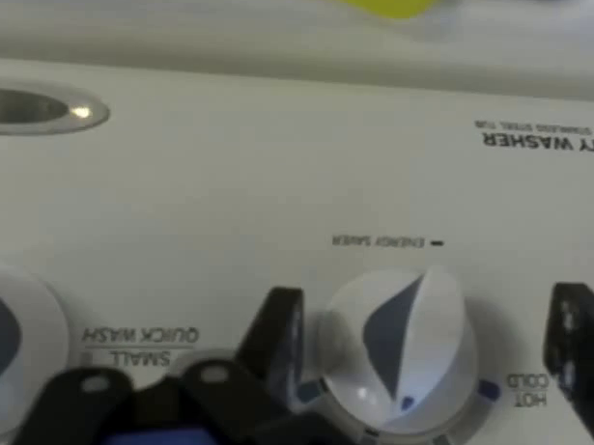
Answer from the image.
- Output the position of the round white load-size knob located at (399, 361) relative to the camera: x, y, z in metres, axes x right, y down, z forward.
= (0.023, 0.025, 0.150)
